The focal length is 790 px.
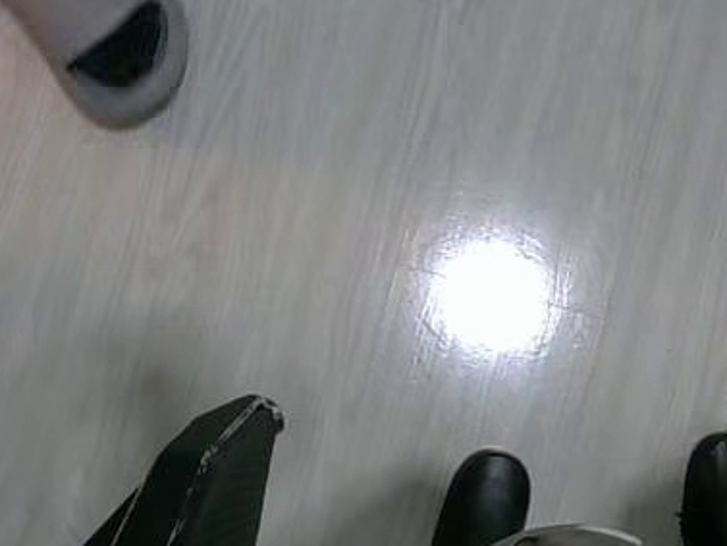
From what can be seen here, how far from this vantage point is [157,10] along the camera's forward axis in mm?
625

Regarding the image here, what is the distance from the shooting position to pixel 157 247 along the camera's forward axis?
2.117 feet

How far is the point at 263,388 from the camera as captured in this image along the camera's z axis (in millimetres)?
643

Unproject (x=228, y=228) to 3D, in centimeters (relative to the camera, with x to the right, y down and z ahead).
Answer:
(-10.6, -3.5, 64.6)

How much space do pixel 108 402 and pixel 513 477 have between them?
328mm

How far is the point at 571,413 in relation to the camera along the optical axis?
0.644 metres

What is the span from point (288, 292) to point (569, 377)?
0.800 feet

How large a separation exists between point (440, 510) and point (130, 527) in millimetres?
592

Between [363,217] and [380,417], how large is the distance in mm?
165

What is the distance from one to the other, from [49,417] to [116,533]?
0.611m

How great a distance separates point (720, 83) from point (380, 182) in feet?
0.968

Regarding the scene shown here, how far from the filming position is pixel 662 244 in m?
0.649

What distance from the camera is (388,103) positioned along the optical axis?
63.9 cm

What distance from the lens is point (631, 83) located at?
0.634 meters

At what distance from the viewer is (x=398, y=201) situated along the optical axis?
65.2 centimetres

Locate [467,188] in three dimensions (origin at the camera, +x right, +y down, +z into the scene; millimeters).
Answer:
(87, -70, 652)

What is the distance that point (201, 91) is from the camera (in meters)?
0.647

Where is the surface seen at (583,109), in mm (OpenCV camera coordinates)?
(181, -135, 635)
